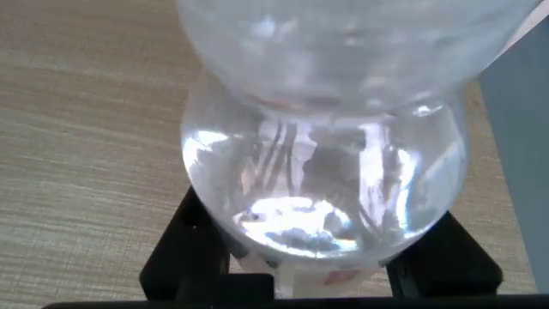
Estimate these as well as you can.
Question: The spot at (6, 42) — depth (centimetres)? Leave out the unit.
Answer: 22.5

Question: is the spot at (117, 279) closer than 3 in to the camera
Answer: No.

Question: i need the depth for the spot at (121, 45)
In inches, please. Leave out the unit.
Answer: 9.5

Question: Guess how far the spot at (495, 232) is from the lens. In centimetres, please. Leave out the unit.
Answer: 23.5

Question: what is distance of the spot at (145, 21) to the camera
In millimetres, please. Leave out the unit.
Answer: 258

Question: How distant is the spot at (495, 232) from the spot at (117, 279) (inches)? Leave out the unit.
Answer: 11.5

